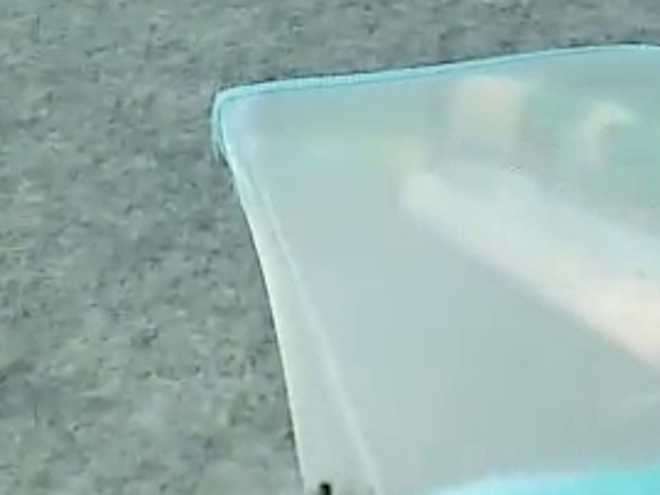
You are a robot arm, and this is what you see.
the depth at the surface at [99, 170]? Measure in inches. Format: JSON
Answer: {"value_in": 12.0}
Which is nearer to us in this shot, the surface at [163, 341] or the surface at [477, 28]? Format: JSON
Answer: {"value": "surface at [163, 341]"}
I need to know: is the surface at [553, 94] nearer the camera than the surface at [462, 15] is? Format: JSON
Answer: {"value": true}
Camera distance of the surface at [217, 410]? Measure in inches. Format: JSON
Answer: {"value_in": 9.6}
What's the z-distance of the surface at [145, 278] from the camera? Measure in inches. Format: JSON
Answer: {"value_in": 10.8}
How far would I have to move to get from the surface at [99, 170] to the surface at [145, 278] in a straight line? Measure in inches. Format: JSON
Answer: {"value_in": 1.7}
